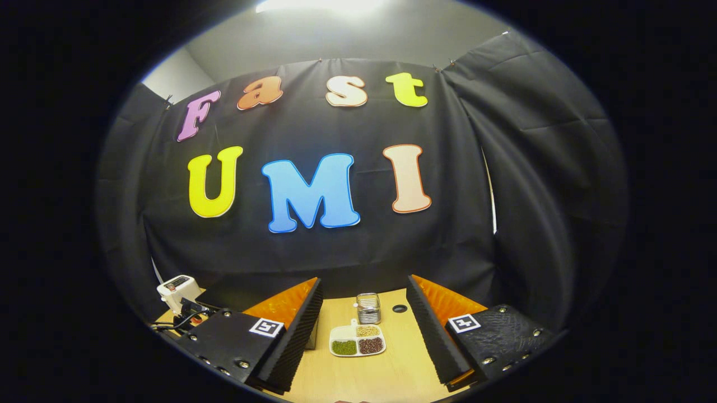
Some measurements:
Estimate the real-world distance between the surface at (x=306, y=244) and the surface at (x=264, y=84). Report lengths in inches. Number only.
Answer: 33.2
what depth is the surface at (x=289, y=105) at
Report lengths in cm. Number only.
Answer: 58.5
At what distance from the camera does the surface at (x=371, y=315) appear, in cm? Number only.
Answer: 47.5
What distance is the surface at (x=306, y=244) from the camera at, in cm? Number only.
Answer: 60.7
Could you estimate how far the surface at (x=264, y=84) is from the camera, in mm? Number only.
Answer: 562
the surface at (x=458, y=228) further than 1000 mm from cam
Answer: no
